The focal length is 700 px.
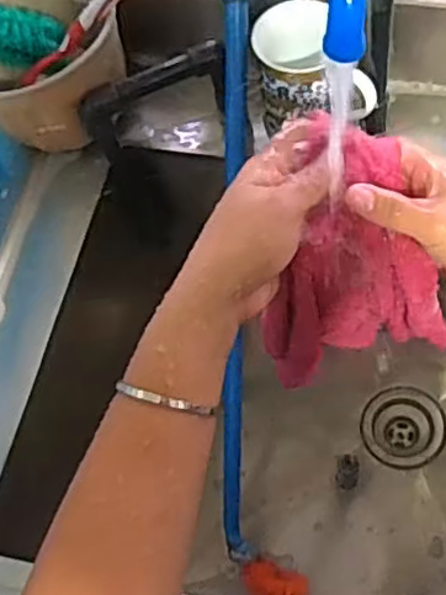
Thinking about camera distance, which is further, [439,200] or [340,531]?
[340,531]

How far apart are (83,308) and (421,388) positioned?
1.626 feet

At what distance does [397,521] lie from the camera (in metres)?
0.888

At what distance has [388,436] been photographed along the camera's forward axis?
39.23 inches

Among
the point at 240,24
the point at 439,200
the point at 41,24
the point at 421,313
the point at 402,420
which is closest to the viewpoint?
the point at 439,200

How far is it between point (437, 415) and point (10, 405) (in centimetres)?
57.9

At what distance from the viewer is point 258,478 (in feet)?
3.225

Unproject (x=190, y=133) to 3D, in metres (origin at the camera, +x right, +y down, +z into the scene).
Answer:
(-0.032, -0.174, 0.801)

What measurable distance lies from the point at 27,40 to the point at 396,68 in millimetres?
377

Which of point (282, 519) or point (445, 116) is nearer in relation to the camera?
point (445, 116)

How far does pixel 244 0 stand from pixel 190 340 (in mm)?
407

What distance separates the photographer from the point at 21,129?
0.742m

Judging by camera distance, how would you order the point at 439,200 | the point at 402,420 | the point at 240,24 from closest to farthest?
1. the point at 439,200
2. the point at 240,24
3. the point at 402,420

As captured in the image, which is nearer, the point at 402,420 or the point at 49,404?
the point at 49,404

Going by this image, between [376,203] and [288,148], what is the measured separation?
0.195 ft

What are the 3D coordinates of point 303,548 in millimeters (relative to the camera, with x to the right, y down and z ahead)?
(108, 337, 897)

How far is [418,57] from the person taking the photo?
0.768m

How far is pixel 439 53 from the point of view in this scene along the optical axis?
75.4cm

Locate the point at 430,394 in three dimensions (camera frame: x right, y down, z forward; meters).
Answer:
(0.295, 0.138, 0.955)

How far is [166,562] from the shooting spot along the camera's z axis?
0.366 m

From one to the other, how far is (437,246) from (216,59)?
369 millimetres

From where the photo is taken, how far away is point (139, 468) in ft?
1.195

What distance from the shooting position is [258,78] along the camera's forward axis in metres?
0.690
